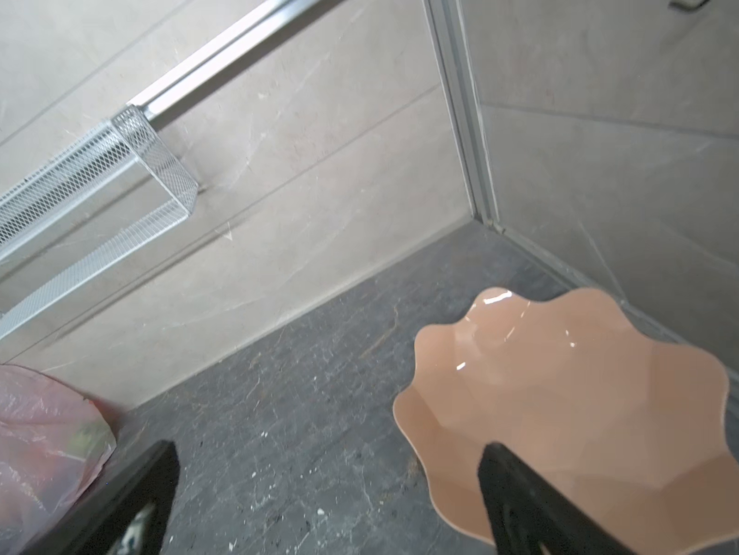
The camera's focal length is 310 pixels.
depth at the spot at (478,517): 26.7 centimetres
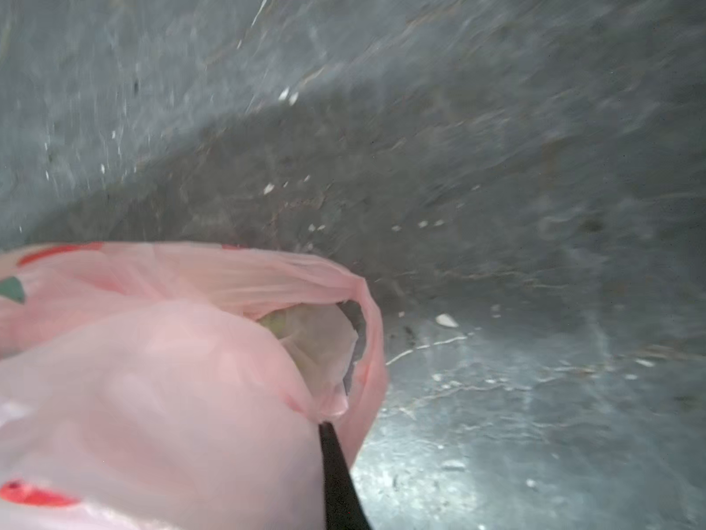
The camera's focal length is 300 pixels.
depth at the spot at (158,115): 20.1 centimetres
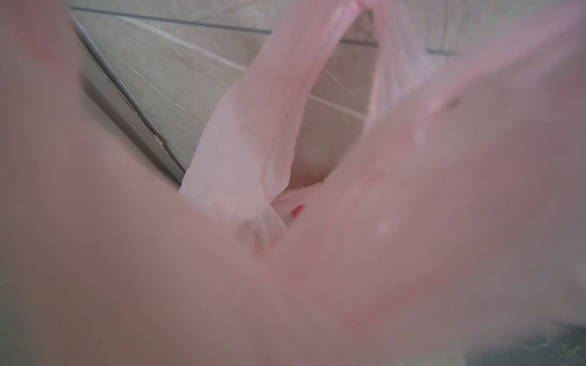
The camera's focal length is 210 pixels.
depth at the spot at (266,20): 9.5 centimetres
